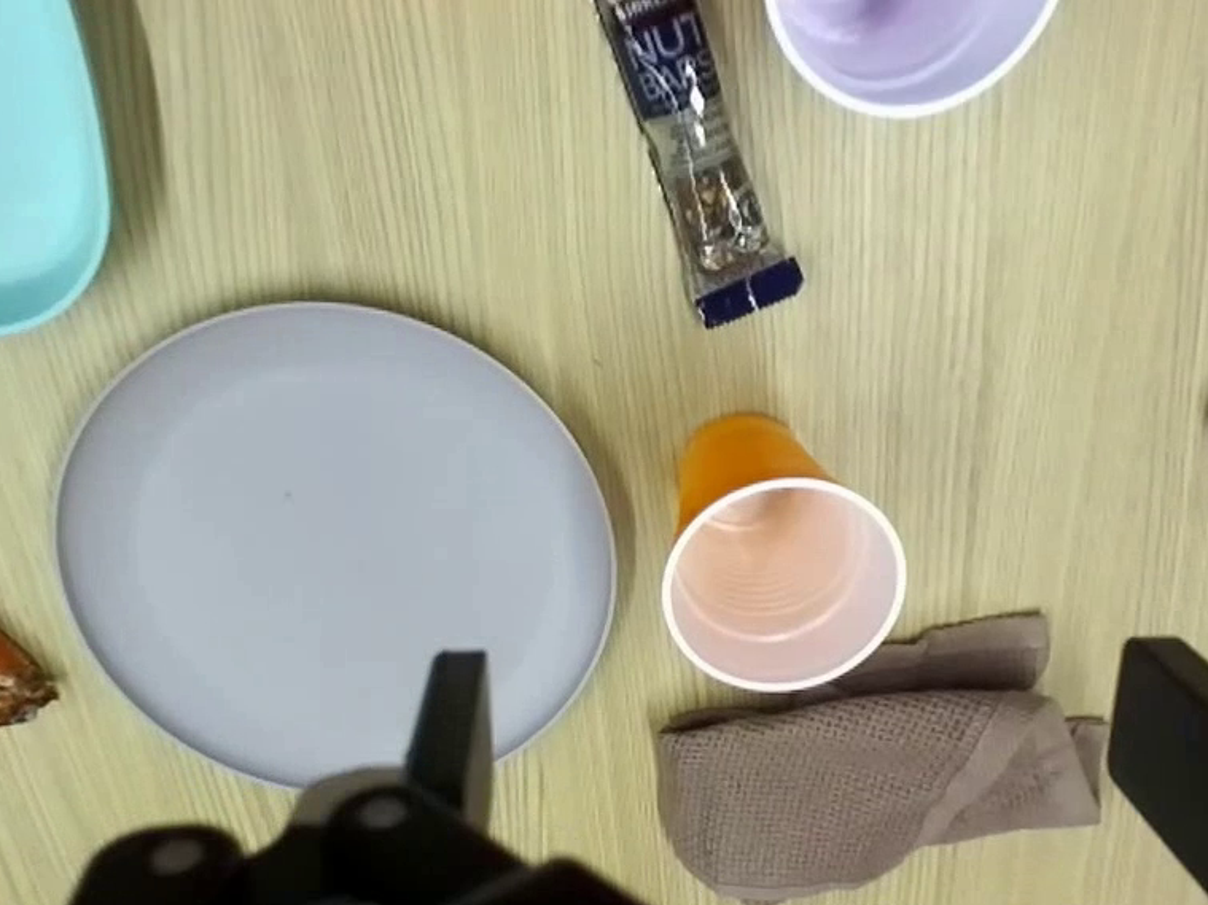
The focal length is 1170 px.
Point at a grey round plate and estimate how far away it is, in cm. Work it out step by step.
Location: (304, 509)
Edge pixels: (60, 580), (603, 498)
Size in pixels = √((603 - 60)² + (580 - 498)²) = 549 px
Physical size ≈ 26.6 cm
Depth = focal length · physical size / size in pixels = 1170 · 26.6 / 549 = 56.7 cm
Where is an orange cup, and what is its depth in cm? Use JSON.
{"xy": [732, 454], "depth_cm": 48.2}
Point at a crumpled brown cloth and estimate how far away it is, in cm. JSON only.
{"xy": [877, 780], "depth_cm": 59.7}
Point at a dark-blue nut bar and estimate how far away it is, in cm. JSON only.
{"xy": [702, 177], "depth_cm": 47.5}
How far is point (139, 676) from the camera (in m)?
0.59
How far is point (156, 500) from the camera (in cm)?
55.3
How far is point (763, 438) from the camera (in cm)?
50.0
